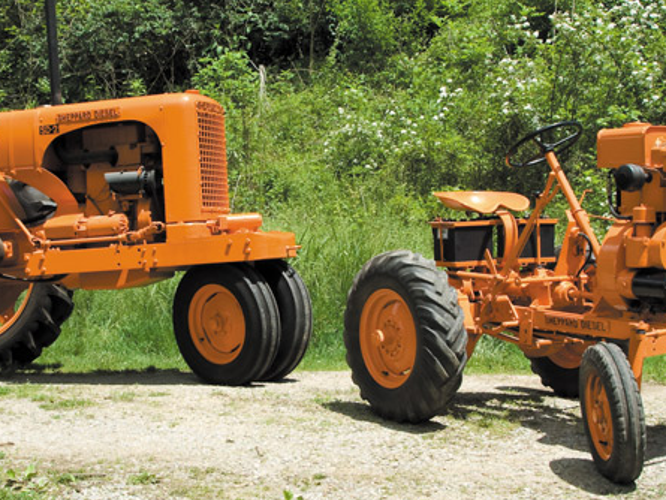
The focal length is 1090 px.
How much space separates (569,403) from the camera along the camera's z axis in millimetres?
7037

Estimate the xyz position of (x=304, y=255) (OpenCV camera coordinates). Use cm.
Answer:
(-27, 5, 1036)

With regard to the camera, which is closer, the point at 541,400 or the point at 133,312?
the point at 541,400

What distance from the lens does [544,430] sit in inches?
242

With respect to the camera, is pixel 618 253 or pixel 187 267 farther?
pixel 187 267

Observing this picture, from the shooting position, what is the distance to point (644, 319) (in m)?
5.67

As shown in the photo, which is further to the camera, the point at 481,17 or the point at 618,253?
the point at 481,17

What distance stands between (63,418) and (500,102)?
8.58m

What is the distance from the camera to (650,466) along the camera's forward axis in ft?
17.3

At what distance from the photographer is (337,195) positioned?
44.2ft

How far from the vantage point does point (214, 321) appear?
25.2ft

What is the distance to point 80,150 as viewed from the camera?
825cm

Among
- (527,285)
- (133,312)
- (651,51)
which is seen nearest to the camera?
(527,285)

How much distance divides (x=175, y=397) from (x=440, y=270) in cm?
191

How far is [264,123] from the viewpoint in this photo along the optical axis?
51.5 feet

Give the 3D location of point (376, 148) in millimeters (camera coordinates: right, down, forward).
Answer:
(553, -1306, 14144)

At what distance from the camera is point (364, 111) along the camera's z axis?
15050 millimetres

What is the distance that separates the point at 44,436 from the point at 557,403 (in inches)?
127

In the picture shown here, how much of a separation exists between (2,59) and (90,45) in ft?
5.15

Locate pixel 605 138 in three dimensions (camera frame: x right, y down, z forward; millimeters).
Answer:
(1434, -590, 5838)

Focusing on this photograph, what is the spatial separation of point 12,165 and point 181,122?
4.99 ft

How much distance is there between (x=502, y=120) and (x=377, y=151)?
65.8 inches

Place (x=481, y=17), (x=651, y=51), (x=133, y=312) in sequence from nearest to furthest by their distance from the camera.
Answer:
1. (x=133, y=312)
2. (x=651, y=51)
3. (x=481, y=17)
